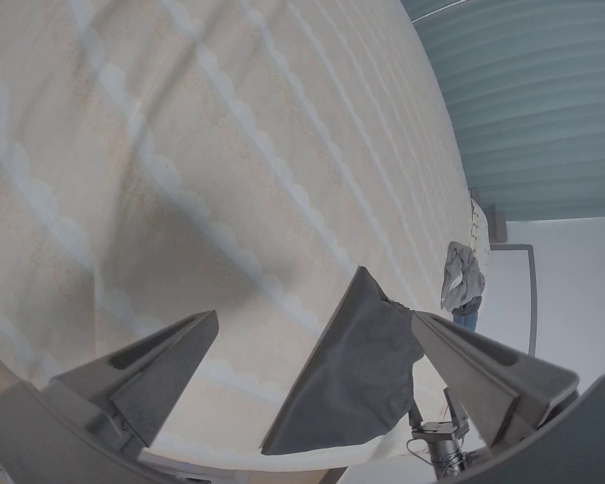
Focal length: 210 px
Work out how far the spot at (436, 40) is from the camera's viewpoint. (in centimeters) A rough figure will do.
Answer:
76
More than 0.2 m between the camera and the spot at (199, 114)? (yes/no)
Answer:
no
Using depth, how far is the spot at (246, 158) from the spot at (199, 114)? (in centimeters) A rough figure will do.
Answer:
5
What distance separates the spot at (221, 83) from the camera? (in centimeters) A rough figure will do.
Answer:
13
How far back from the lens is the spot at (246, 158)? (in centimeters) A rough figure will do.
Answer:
15
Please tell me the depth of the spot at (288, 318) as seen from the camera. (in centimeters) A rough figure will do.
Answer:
19
